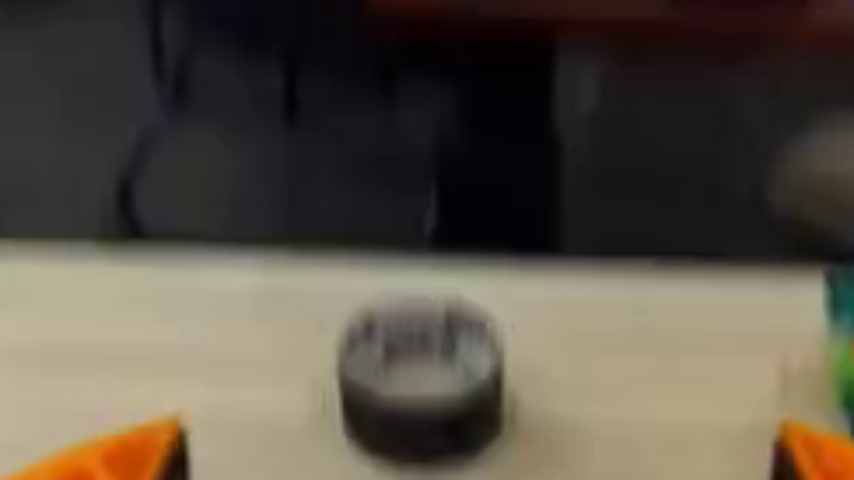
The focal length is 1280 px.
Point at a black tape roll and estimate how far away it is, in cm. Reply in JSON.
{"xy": [418, 355], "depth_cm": 65.7}
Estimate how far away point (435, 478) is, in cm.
64.8
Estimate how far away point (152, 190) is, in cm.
251.4
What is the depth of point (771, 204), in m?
2.363
